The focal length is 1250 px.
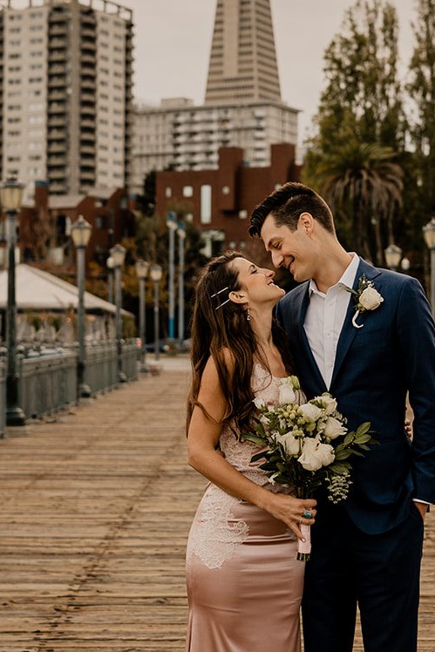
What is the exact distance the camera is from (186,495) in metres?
13.5

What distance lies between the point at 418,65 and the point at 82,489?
4877cm

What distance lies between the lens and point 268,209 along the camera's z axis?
424cm

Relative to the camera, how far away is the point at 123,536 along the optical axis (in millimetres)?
11017

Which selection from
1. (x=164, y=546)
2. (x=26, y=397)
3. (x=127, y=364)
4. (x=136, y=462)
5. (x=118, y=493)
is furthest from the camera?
(x=127, y=364)

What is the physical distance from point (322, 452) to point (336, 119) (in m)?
56.2

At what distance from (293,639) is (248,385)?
82 centimetres

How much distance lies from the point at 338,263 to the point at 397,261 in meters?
45.1

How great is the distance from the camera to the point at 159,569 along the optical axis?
9.56 m

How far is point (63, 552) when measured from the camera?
10.3 m

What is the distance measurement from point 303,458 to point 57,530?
7.88 metres

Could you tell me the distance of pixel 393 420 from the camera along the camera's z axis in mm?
4096

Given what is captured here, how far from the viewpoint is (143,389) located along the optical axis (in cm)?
3598

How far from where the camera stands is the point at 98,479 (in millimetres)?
15019

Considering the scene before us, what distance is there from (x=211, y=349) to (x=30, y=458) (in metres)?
13.6

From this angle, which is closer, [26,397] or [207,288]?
[207,288]

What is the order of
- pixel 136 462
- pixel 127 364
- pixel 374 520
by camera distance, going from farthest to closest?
pixel 127 364 > pixel 136 462 > pixel 374 520

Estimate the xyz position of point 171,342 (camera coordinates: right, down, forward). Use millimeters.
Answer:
(-2546, 869, 69880)

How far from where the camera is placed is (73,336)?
50273 mm

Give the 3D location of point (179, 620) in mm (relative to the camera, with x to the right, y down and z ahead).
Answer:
(-231, 1817, 7867)

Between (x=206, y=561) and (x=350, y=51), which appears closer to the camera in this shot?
(x=206, y=561)

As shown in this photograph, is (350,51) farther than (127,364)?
Yes

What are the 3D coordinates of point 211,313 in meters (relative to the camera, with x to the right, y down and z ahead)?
(-0.02, -0.04, 4.03)
